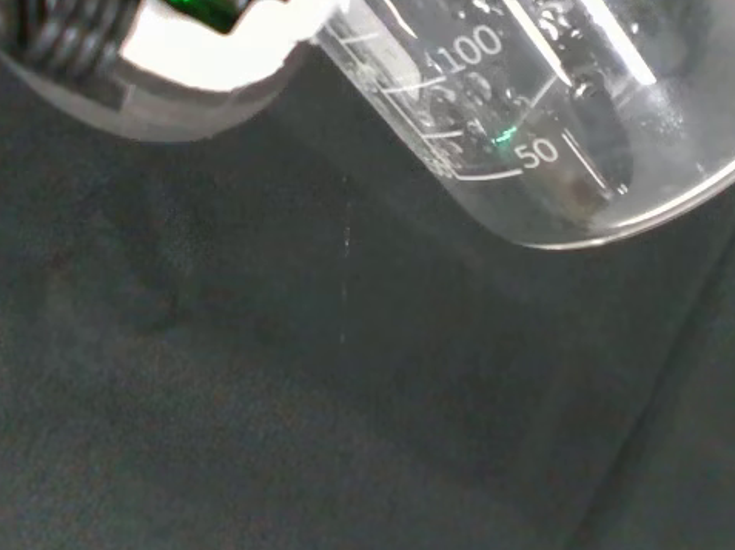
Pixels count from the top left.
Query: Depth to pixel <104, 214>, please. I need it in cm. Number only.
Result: 26.6
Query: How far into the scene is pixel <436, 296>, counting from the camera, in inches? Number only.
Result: 12.8
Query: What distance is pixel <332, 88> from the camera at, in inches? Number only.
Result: 11.5
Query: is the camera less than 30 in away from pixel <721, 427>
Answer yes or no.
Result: Yes
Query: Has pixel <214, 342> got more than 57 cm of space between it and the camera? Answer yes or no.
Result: No
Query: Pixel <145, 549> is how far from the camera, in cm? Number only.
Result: 29.1
